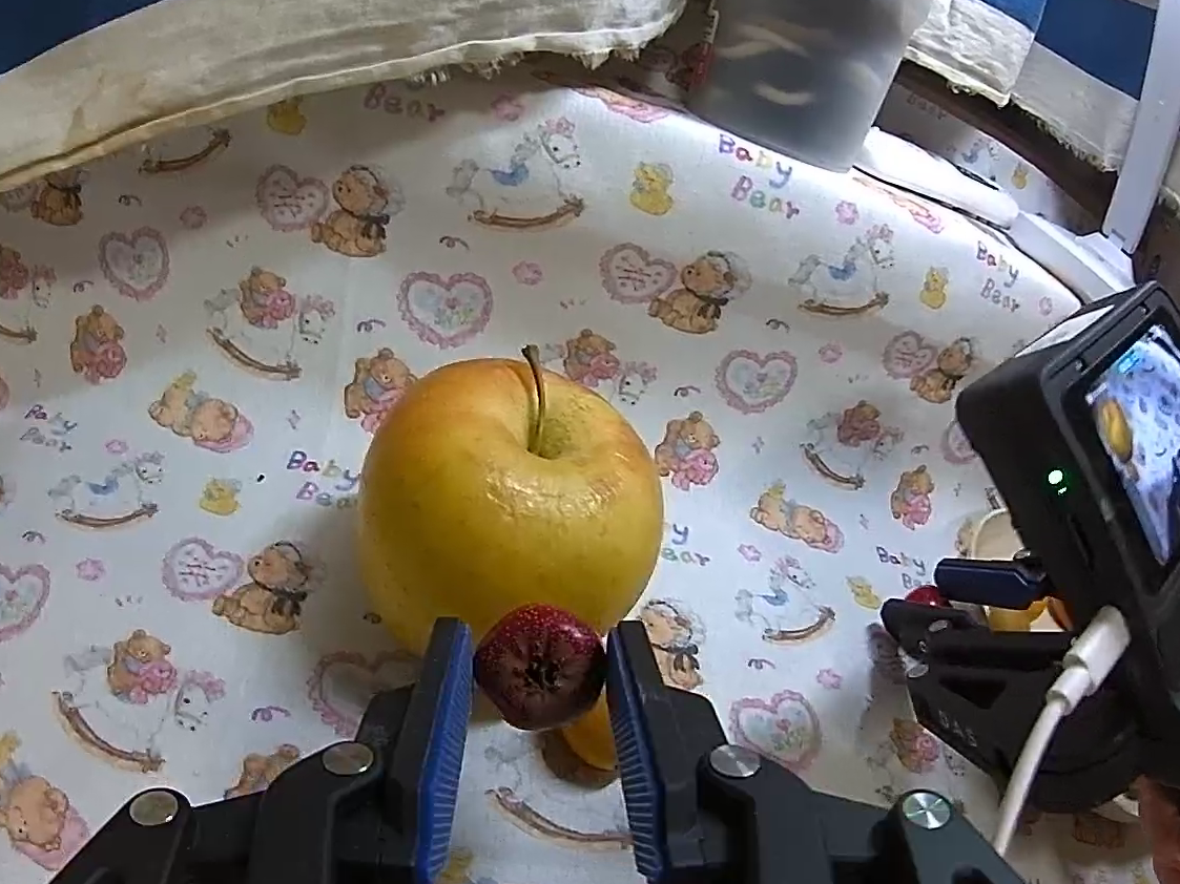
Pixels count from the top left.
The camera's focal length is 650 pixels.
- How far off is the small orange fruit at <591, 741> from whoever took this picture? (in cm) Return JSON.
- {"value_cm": 16.1}
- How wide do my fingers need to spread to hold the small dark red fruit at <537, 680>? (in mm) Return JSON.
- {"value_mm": 25}
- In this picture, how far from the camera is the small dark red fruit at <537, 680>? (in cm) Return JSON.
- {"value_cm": 12.0}
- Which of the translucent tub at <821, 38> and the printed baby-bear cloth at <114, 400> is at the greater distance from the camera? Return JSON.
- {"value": "printed baby-bear cloth"}
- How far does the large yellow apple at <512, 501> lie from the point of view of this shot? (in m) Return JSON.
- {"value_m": 0.151}
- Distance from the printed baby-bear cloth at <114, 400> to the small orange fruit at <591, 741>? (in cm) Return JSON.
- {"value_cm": 23.4}
